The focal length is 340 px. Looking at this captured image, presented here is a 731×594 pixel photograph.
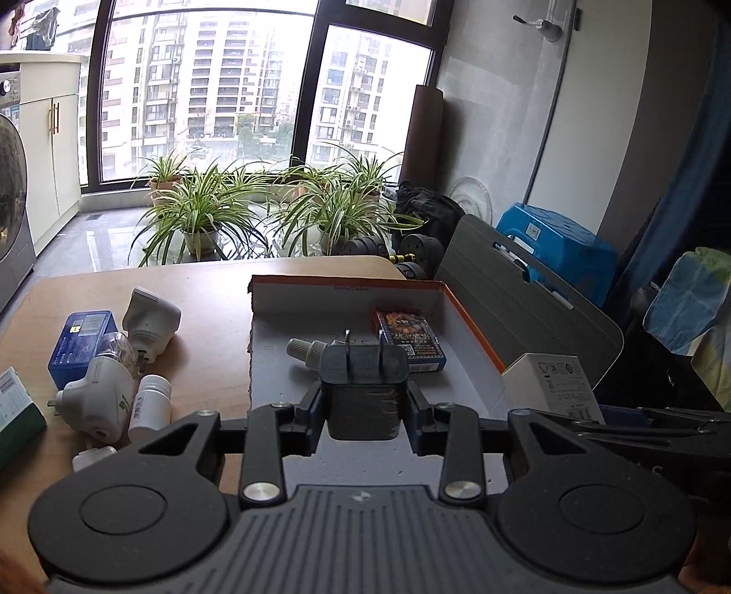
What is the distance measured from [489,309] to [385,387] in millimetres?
783

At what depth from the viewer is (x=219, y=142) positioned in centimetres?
156.7

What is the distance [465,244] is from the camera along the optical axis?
91.6 cm

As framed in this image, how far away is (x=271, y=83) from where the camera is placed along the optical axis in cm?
146.5

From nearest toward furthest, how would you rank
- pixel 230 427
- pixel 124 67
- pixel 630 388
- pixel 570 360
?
pixel 230 427
pixel 570 360
pixel 630 388
pixel 124 67

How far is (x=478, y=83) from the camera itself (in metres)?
1.356

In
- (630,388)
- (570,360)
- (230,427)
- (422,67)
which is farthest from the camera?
(422,67)

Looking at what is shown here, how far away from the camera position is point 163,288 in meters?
0.383

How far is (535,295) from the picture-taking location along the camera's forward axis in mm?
716

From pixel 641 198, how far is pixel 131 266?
66.94 inches

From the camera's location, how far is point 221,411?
262 millimetres

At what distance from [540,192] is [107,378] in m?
1.390

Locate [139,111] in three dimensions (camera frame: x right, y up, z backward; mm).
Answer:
(-1192, 1064, -1280)

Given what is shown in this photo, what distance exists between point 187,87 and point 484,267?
66.25 inches

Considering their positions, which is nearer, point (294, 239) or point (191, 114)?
point (294, 239)

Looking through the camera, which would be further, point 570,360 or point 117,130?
point 117,130

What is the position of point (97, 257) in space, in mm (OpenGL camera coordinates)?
(-1088, 223, -1071)

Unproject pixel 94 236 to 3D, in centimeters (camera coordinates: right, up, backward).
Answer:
(-126.1, 35.6, -119.8)

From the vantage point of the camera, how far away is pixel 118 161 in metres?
1.392

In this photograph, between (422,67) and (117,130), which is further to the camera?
(422,67)

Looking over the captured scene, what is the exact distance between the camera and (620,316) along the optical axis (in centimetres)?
76.5

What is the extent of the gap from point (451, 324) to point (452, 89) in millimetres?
1749

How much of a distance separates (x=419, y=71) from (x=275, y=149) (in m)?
0.974
